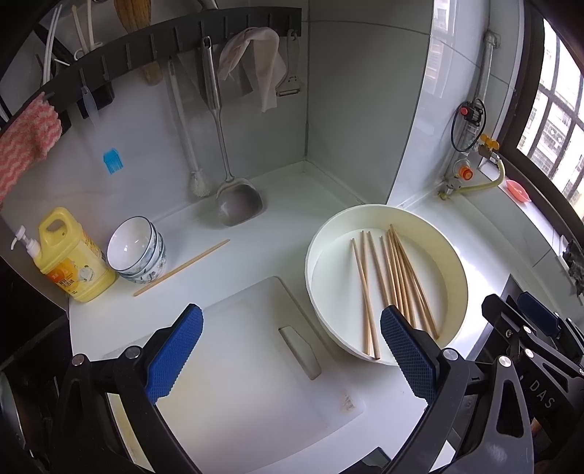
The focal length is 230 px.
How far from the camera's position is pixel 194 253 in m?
0.440

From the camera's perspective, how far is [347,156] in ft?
1.482

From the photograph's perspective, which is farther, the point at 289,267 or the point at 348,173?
the point at 348,173

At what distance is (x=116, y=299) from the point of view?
14.35 inches

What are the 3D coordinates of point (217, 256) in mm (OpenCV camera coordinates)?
(-151, 26, 434)

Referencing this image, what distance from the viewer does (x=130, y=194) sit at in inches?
14.42

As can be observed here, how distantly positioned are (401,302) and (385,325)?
0.279 meters

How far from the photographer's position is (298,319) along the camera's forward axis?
1.145ft

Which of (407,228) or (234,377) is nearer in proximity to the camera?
(234,377)

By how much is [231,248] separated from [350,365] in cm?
31.4

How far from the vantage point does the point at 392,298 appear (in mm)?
349

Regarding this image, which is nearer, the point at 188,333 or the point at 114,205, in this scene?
the point at 188,333

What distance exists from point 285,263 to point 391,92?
1.194 ft

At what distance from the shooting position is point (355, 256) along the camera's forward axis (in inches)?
15.88

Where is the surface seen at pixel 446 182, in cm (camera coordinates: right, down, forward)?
(44.0, -17.5, 50.9)

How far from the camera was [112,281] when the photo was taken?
0.382 m

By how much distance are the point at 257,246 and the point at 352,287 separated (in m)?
0.204

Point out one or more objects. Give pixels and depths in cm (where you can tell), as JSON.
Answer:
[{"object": "ladle", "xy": [237, 204], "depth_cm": 44.8}, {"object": "white cutting board", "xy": [248, 365], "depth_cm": 29.9}, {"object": "wall rack", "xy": [175, 47]}, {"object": "yellow soap bottle", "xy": [69, 259]}, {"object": "basin", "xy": [456, 263], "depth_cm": 33.4}]
